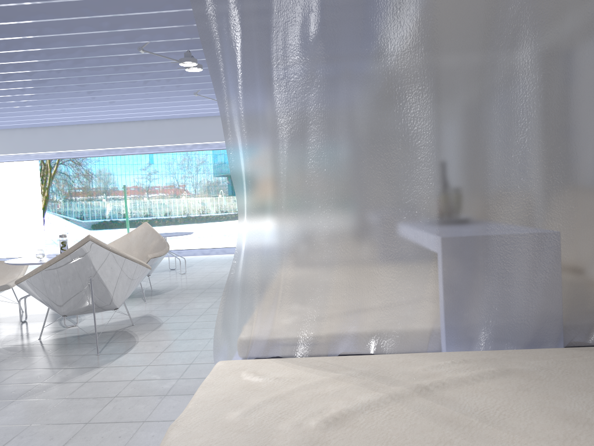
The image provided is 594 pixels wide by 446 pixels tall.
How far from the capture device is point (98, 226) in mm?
11053

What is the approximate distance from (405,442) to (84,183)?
11.1 meters

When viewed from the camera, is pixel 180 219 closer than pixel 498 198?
No

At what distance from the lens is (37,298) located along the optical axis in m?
3.40

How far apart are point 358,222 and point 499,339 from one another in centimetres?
63

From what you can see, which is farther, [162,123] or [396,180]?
[162,123]

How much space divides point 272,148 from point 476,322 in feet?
3.08

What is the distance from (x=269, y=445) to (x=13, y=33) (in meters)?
4.71

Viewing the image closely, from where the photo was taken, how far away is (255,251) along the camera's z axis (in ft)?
5.82

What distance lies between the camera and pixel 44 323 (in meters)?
3.72

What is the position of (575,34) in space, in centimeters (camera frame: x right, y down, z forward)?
(92, -62, 171)

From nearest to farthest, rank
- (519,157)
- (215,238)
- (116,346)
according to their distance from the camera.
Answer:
(519,157) < (116,346) < (215,238)

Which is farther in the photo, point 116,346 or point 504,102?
point 116,346

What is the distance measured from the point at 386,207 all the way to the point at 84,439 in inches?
59.0

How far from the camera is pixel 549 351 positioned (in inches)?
62.4

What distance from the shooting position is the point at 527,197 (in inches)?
68.9

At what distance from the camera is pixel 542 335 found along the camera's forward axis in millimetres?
1757

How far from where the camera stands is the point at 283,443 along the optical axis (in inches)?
41.8

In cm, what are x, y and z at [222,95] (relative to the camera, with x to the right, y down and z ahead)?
(-27, -46, 184)

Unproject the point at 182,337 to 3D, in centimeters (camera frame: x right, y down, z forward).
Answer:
(-79, 79, 356)

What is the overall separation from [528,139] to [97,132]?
8689 mm

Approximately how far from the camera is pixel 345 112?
1.75m

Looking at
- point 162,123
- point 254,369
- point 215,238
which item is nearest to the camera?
point 254,369
